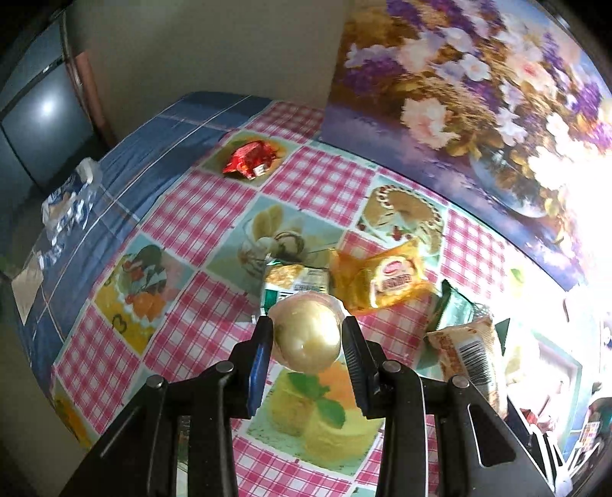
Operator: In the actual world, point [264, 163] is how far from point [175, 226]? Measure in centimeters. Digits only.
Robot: 14.0
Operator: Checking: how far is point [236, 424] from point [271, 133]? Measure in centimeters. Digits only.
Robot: 41.5
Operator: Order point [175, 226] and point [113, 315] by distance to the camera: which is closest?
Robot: point [113, 315]
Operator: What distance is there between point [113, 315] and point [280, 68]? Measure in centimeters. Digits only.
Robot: 52.3
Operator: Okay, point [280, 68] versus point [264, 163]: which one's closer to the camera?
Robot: point [264, 163]
